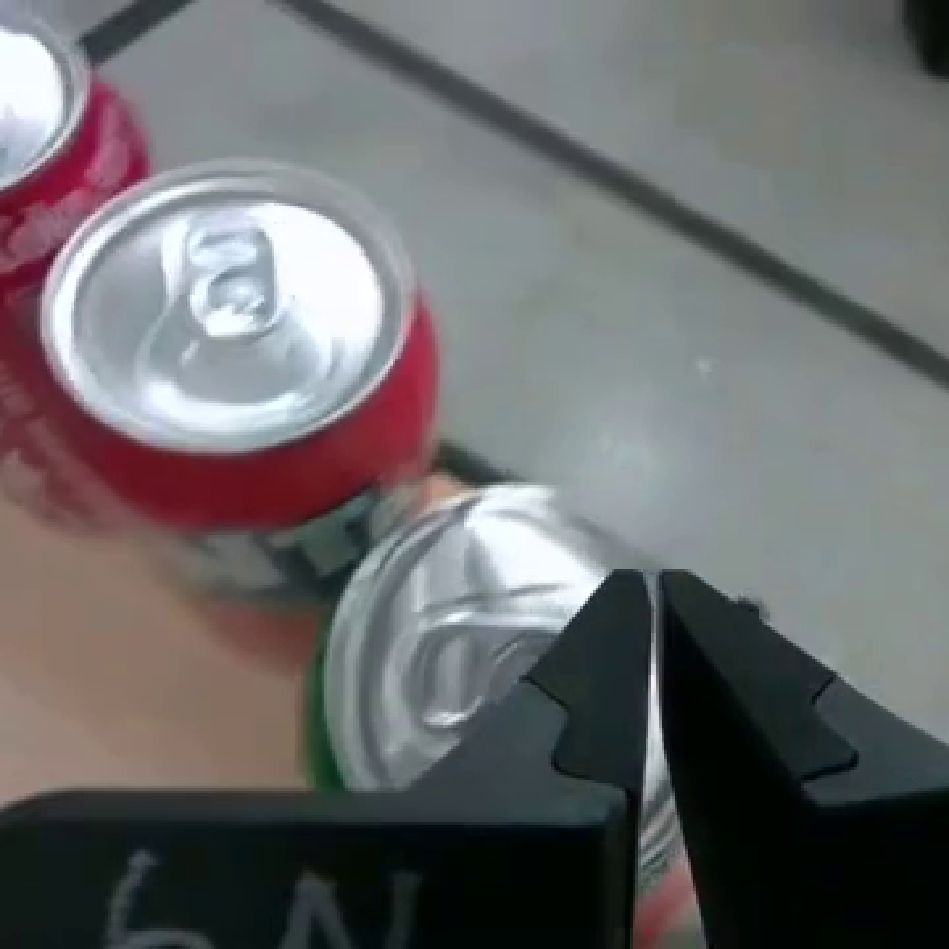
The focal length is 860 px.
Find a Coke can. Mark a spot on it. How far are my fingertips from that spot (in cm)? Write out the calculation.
Where the fingertips would meet: pixel (669, 614), depth ~ 10.9 cm
Coke can: pixel (235, 320), depth ~ 13.2 cm
Ahead = object depth - fingertip depth = 13.2 - 10.9 = 2.3 cm
Right of the fingertips ~ -6.4 cm
Down from the fingertips ~ -4.1 cm
Straight-line distance = sqrt(ahead**2 + right**2 + down**2) = sqrt(2.3**2 + (-6.4)**2 + (-4.1)**2) = 7.9 cm
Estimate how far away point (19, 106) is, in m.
0.140
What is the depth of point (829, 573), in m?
1.378
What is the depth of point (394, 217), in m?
1.504
